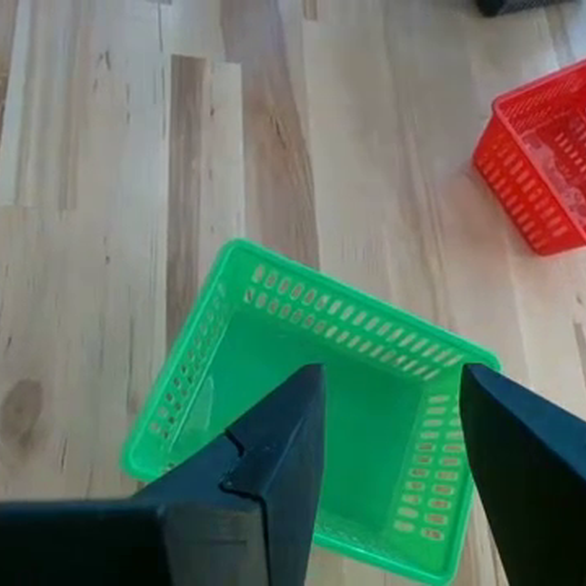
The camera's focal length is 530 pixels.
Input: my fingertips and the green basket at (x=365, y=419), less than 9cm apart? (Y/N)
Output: N
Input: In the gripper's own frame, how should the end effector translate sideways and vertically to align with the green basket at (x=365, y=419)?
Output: left: 0.2cm / down: 11.3cm
